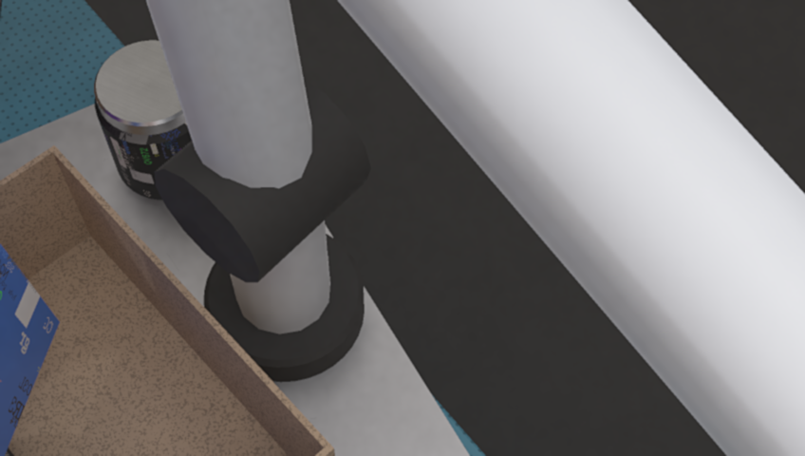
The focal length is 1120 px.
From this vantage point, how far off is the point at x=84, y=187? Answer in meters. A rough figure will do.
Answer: Maybe 0.77 m.
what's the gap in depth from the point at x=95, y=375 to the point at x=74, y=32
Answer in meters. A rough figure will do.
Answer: The point at x=74, y=32 sits 0.17 m further back.
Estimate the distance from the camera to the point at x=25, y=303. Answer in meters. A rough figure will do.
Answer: Close to 0.72 m.
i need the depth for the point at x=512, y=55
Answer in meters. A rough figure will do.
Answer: About 0.33 m from the camera.
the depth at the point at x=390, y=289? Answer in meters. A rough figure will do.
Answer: Close to 1.56 m.
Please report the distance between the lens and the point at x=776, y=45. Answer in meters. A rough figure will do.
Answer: About 1.79 m from the camera.
